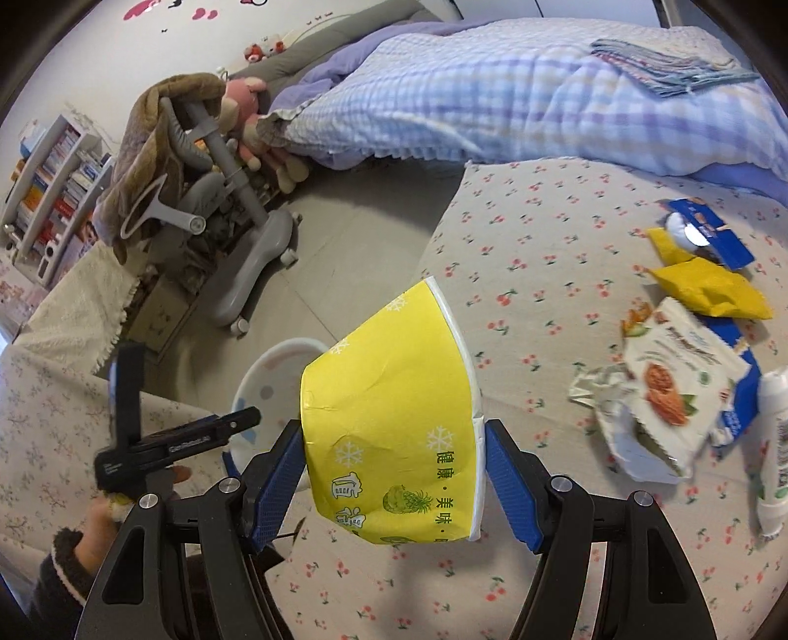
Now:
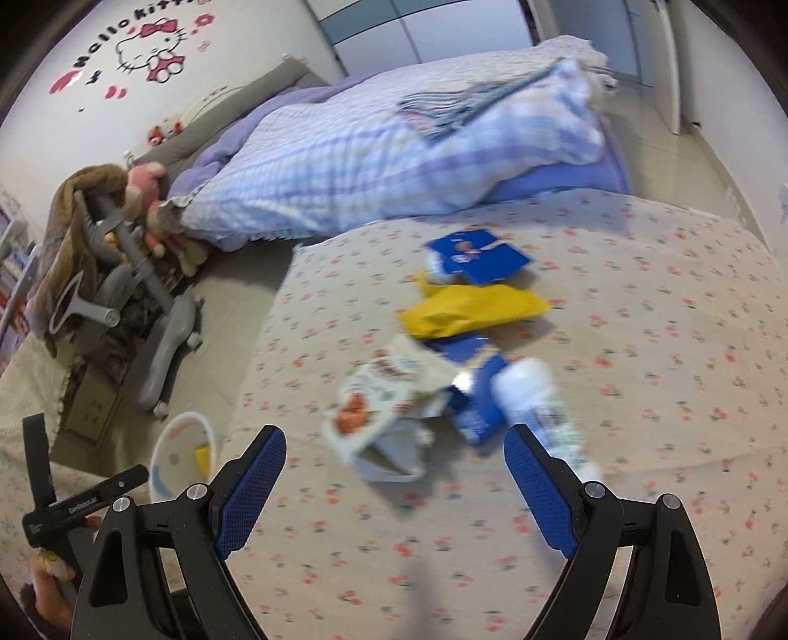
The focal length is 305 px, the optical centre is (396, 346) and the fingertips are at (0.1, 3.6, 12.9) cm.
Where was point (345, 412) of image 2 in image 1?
[654, 389]
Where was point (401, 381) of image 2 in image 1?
[712, 363]
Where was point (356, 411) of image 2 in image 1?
[667, 391]
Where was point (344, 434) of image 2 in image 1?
[668, 423]
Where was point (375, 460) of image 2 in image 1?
[665, 456]
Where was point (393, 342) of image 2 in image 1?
[665, 306]
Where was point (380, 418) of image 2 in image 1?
[702, 406]
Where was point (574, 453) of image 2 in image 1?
out of view
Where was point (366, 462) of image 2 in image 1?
[654, 458]
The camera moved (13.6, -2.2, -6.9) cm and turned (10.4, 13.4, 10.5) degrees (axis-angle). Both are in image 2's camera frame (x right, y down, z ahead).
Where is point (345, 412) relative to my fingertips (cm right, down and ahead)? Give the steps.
In image 1: (654, 389)
Lens distortion: too large to triangulate
Estimated depth ≈ 20.2 cm
Right of the camera = (x - centre x) * depth / focal length = (345 - 396) * 20.2 / 305 = -3.4 cm
Down from the camera = (y - centre y) * depth / focal length = (412 - 346) * 20.2 / 305 = 4.4 cm
From the fingertips = (right, down, depth) - fingertips = (-3.4, 4.4, 20.2) - (0.1, 3.6, 12.9) = (-3.5, 0.8, 7.3) cm
If I closed now, would that point be between the fingertips? no
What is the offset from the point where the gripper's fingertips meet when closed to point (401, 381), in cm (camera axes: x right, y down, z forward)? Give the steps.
In image 1: (712, 363)
Lens distortion: too large to triangulate
Estimated depth ≈ 19.6 cm
Right of the camera = (x - centre x) * depth / focal length = (401 - 396) * 19.6 / 305 = 0.3 cm
Down from the camera = (y - centre y) * depth / focal length = (381 - 346) * 19.6 / 305 = 2.2 cm
From the fingertips = (right, down, depth) - fingertips = (0.3, 2.2, 19.6) - (0.1, 3.6, 12.9) = (0.2, -1.4, 6.7) cm
If I closed now, would that point be between the fingertips? no
